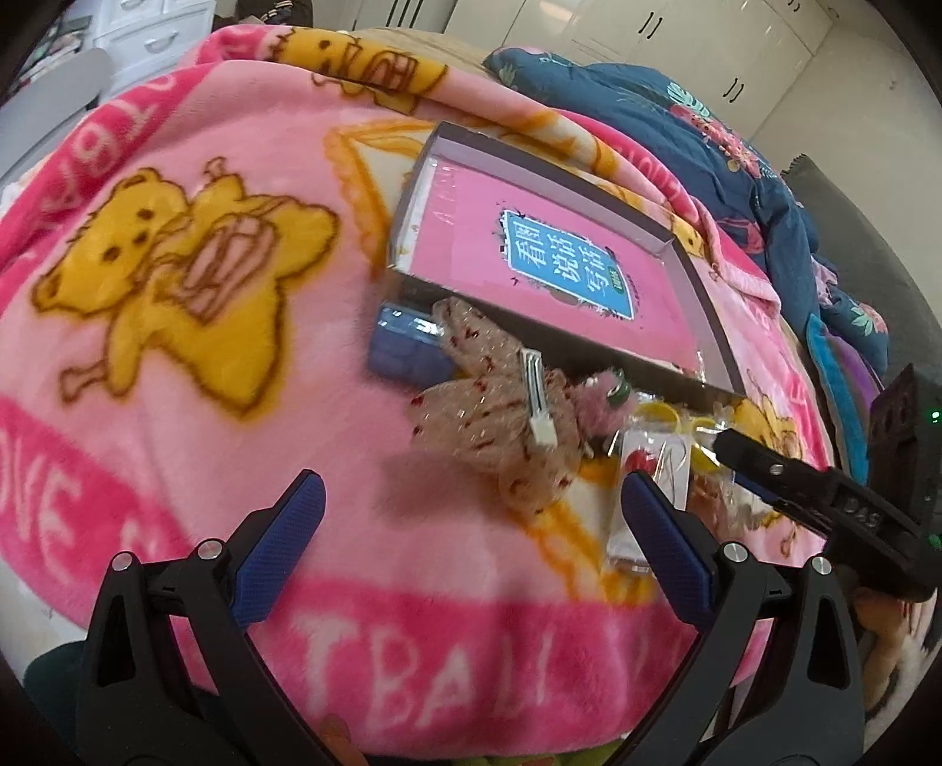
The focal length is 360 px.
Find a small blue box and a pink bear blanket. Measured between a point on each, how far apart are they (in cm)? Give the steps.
Small blue box: at (407, 347), depth ≈ 16.0 cm
Pink bear blanket: at (176, 329), depth ≈ 12.9 cm
Offset in the image plane ≈ 11.2 cm
Depth offset = 16.0 - 12.9 = 3.1 cm
Total distance = √(offset in the image plane² + depth offset²) = √(11.2² + 3.1²) = 11.6 cm
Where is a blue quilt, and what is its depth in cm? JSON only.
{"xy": [676, 128], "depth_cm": 46.0}
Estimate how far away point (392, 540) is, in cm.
13.4
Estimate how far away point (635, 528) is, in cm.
9.6
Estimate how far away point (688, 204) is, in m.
0.480
